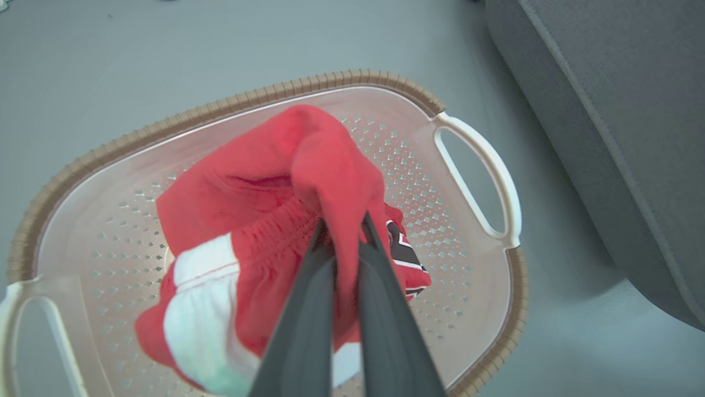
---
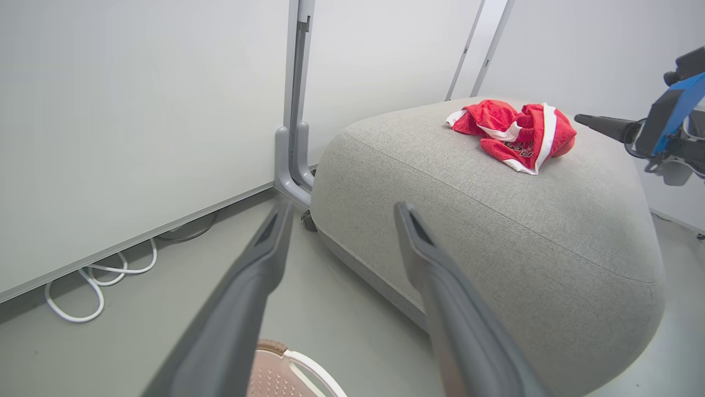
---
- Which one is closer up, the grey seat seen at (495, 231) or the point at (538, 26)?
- the grey seat seen at (495, 231)
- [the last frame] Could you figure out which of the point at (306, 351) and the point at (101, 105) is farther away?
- the point at (306, 351)
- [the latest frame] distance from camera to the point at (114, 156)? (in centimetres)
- around 43.9 centimetres
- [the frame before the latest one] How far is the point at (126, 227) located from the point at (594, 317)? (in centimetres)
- around 58.0 centimetres
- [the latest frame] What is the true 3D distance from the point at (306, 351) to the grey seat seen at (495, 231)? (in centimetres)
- around 38.5 centimetres
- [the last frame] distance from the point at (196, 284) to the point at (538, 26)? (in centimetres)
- around 160.6 centimetres
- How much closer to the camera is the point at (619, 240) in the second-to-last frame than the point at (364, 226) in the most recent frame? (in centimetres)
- 18.6 centimetres
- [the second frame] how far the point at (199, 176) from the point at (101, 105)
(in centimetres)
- around 21.6 centimetres
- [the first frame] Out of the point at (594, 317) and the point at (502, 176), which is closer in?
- the point at (502, 176)
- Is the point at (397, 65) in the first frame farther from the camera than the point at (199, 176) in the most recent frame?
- nope
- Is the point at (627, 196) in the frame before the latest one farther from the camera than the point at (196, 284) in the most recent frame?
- nope
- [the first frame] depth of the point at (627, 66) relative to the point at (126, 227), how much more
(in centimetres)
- around 3.3 centimetres
